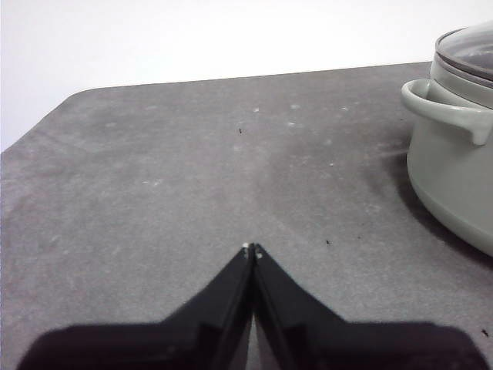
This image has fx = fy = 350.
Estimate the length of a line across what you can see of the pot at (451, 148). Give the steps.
True span ≈ 16.6 cm
Edges: (447, 34), (447, 227)
Apparent span = 227 − 34 = 193 px
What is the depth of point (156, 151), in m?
0.47
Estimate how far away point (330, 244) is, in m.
0.30
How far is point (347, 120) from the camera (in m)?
0.52
